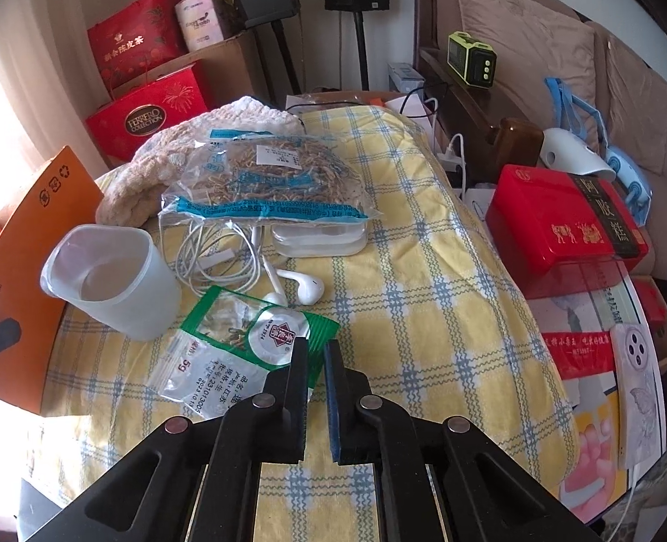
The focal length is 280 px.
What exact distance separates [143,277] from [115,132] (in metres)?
0.653

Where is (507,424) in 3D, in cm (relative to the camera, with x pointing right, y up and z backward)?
(8.7, -7.5, -10.5)

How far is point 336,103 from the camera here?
1.937ft

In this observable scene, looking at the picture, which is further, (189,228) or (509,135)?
(509,135)

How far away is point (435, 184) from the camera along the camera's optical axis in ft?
0.661

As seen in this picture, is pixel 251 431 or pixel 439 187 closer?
pixel 251 431

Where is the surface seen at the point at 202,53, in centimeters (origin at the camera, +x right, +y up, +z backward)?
(-29.2, 50.6, -45.4)

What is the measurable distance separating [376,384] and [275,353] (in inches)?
1.99

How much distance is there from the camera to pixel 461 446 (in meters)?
0.057

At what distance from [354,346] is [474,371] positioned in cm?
6.5

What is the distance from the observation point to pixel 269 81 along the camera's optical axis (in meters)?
0.762

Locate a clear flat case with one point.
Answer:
[322, 239]

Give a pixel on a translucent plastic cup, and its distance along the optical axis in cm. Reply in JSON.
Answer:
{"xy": [110, 280], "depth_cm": 14.6}

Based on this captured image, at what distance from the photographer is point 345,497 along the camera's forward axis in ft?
0.316

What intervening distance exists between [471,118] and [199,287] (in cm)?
46.8

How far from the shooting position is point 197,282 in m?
0.171

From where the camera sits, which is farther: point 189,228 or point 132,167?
point 189,228

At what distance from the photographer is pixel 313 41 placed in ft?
2.301

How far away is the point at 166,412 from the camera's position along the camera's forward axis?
0.402ft
